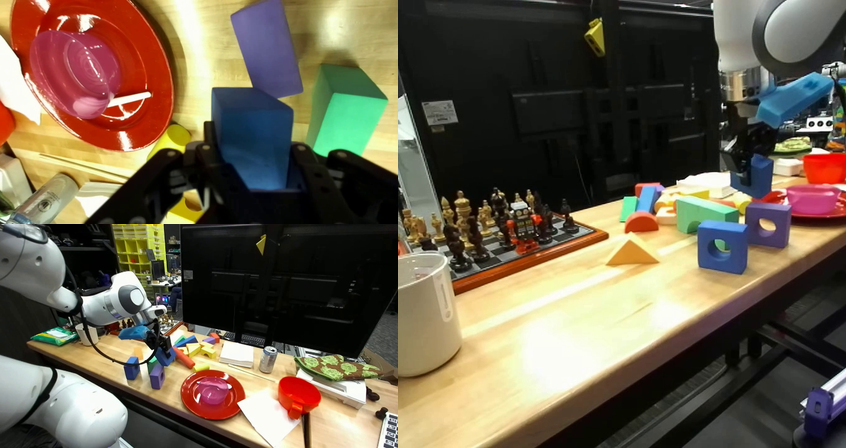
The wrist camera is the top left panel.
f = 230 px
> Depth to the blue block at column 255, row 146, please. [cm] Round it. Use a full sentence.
The distance from the camera to the blue block at column 255, row 146 is 12 cm.
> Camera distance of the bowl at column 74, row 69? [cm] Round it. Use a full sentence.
The bowl at column 74, row 69 sits 33 cm from the camera.
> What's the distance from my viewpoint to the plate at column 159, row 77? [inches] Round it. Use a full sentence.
Seen from the camera, the plate at column 159, row 77 lies at a depth of 11 in.
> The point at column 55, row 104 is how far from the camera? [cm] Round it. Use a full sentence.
The point at column 55, row 104 lies at roughly 34 cm from the camera.
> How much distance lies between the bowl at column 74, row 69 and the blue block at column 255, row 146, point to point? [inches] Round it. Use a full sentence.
The vector from the bowl at column 74, row 69 to the blue block at column 255, row 146 has a length of 12 in.
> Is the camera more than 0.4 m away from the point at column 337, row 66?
no
